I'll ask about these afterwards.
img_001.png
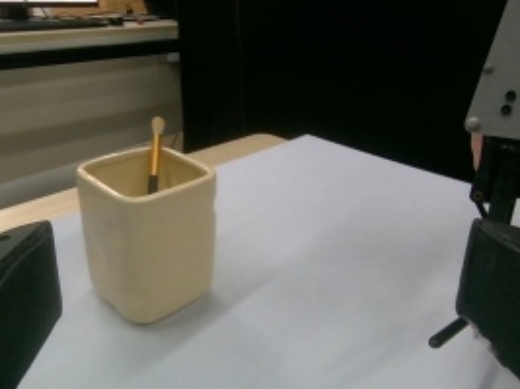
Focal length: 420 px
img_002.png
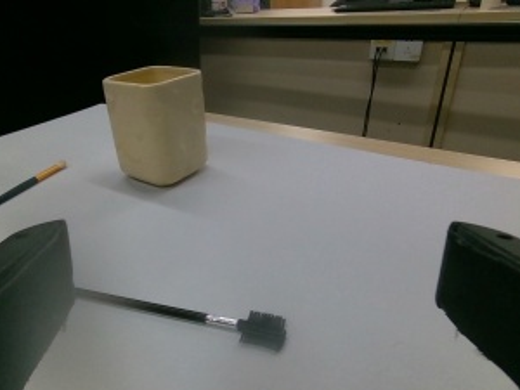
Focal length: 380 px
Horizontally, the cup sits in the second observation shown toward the left.
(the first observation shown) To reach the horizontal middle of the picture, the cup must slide right.
